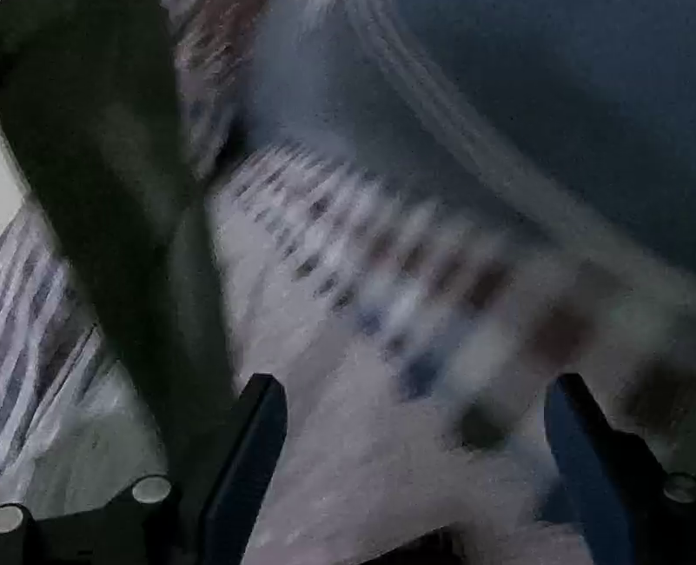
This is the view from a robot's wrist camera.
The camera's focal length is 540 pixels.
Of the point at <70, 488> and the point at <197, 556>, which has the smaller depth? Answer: the point at <197, 556>
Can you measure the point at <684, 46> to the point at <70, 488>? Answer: approximately 57.2 cm
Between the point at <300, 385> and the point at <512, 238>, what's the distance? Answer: approximately 17.3 cm
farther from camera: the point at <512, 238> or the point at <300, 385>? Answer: the point at <300, 385>
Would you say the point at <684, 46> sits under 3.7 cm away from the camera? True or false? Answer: false
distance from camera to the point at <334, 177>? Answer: approximately 49.9 cm
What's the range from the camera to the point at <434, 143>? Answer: approximately 28.3 cm
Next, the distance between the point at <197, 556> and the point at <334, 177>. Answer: approximately 45.0 cm
